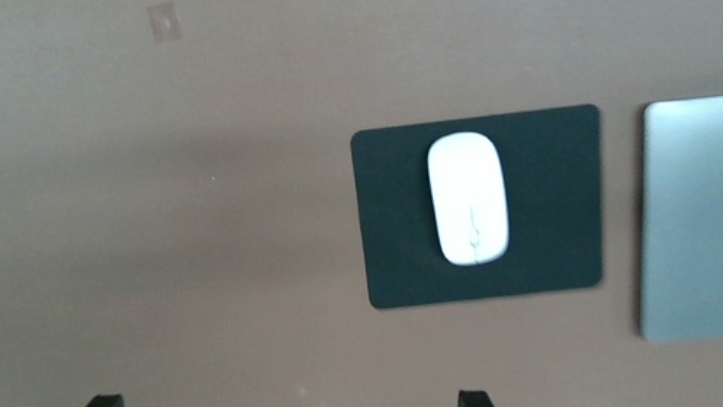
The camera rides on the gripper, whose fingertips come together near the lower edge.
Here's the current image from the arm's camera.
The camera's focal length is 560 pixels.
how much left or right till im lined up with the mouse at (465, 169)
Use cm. I'd say 12.2 centimeters to the right.
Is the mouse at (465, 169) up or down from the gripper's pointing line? Move the gripper up.
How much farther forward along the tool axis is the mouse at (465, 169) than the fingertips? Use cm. 30.7 centimeters forward.
